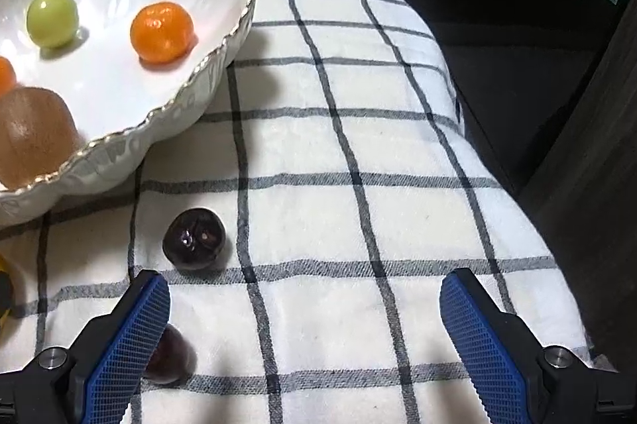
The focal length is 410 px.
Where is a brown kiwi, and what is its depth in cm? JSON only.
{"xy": [30, 134], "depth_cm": 17.6}
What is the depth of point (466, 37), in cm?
64.1
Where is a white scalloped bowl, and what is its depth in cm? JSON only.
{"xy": [122, 105], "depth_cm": 24.9}
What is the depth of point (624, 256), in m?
0.331
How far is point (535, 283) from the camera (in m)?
0.179
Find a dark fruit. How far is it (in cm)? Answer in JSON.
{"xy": [192, 242], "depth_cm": 17.2}
